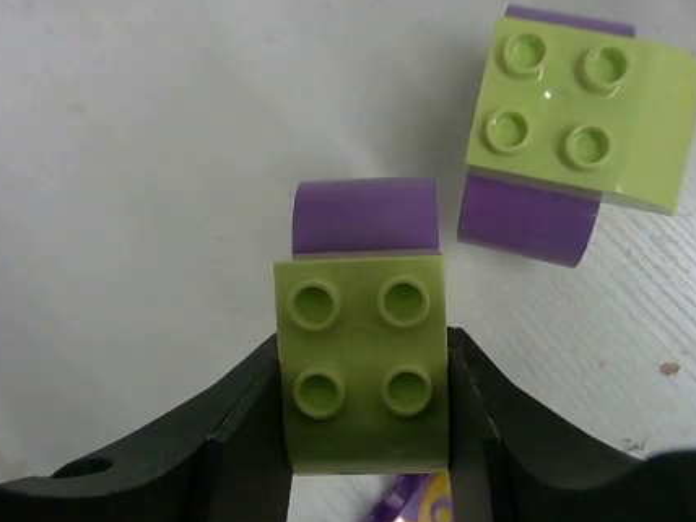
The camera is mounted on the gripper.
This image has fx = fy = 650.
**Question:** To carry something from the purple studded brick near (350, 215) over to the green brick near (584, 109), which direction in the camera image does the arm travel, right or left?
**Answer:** right

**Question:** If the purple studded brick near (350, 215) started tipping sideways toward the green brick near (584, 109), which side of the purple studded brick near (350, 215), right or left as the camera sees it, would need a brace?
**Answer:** right

